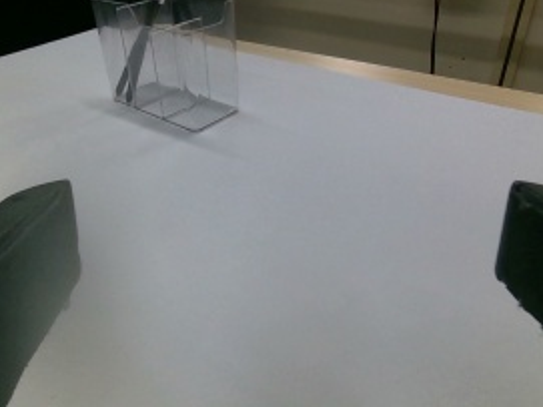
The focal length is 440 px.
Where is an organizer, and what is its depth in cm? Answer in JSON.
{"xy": [169, 41], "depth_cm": 33.6}
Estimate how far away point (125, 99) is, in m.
0.418
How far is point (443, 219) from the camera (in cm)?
26.0
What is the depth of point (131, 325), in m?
0.206
